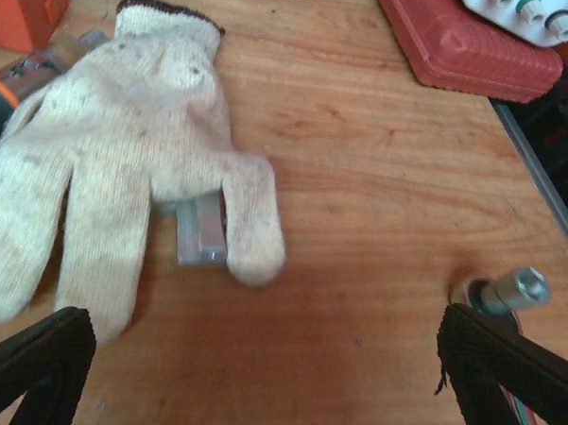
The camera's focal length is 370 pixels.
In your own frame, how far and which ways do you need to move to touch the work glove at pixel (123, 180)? Left by 5.5 cm; up by 1.5 cm; forward by 5.6 cm.
